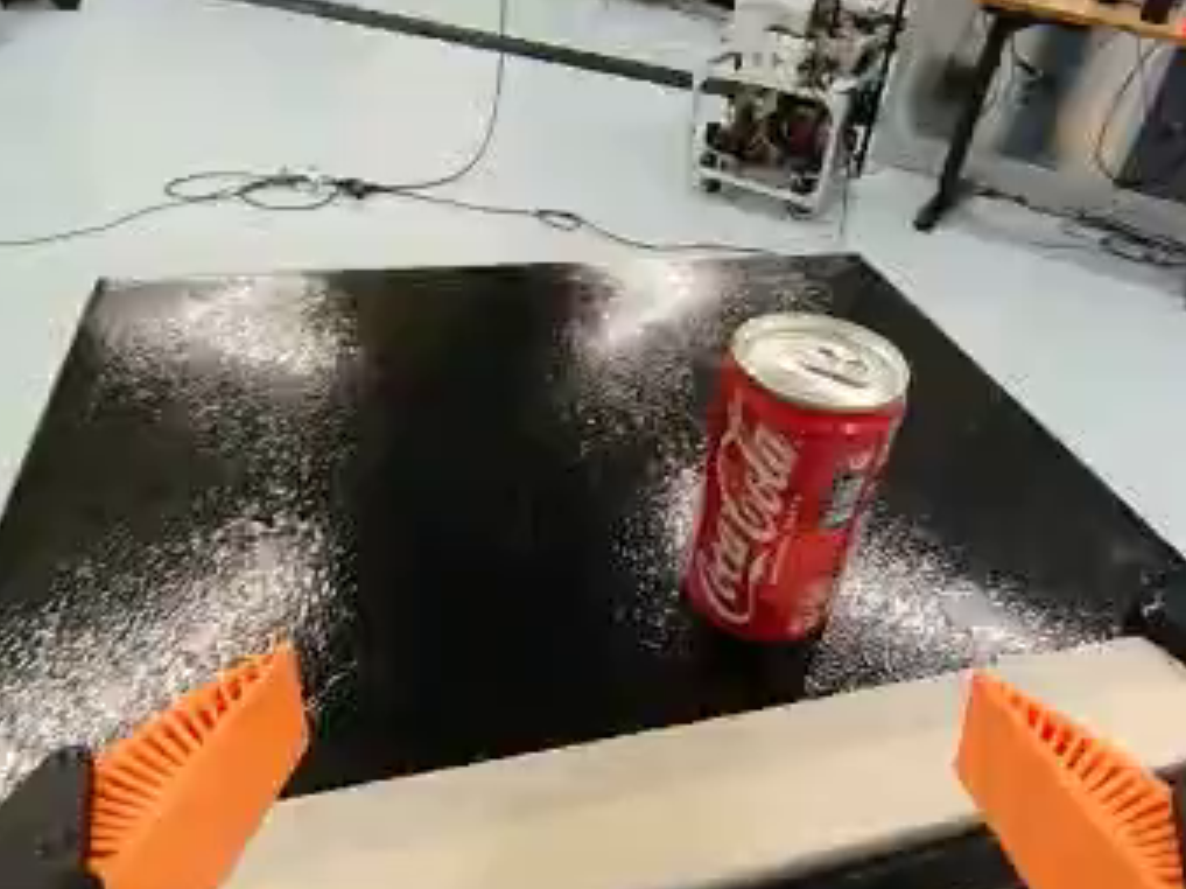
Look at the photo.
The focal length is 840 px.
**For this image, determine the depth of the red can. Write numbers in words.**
ten inches

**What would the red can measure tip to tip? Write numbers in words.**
four inches

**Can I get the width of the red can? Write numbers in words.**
two inches

